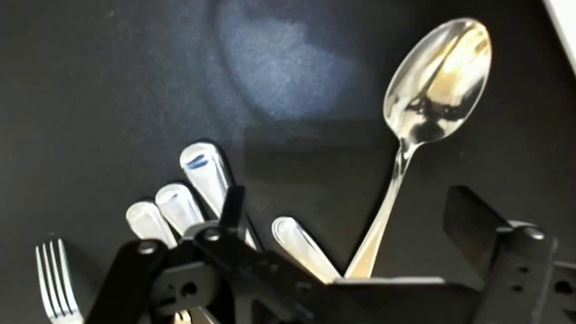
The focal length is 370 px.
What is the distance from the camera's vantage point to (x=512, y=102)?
171mm

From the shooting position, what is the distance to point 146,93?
194mm

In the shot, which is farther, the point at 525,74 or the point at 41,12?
the point at 41,12

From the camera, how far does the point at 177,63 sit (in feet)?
0.612

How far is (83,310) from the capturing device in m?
0.240

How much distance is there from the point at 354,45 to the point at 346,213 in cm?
8.7

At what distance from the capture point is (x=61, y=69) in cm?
19.7

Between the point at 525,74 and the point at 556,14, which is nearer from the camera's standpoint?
the point at 556,14

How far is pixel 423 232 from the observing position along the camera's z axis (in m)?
0.199

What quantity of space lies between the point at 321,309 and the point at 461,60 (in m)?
0.125

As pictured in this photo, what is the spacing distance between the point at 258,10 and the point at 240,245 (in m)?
0.115

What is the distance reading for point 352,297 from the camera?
8.6cm

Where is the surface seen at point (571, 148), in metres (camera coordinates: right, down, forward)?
(0.131, -0.006, 0.174)

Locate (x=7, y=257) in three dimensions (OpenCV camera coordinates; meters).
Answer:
(-0.192, 0.066, 0.248)

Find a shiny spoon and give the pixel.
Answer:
(437, 87)

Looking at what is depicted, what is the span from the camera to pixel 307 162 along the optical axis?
0.195 meters

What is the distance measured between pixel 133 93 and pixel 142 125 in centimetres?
1.8

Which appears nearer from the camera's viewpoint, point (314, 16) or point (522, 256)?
point (522, 256)
